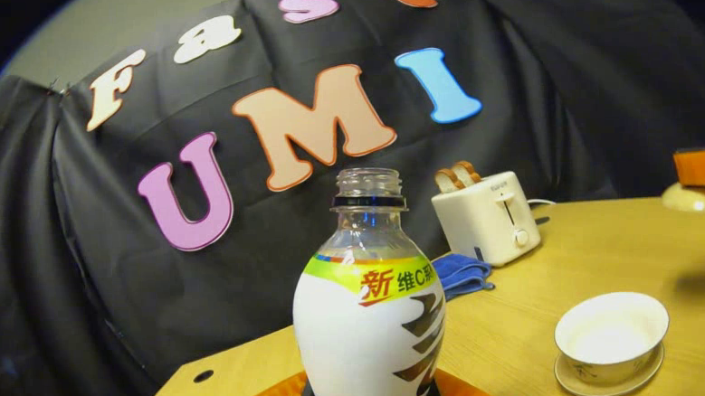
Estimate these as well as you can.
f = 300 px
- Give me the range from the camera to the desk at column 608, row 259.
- 29.7 cm.
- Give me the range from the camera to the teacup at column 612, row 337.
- 10.5 cm.
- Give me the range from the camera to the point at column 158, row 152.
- 68.4 cm.
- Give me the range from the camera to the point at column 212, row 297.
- 65.0 cm.
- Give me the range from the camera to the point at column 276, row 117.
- 73.5 cm.
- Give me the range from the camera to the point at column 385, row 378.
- 7.8 cm.
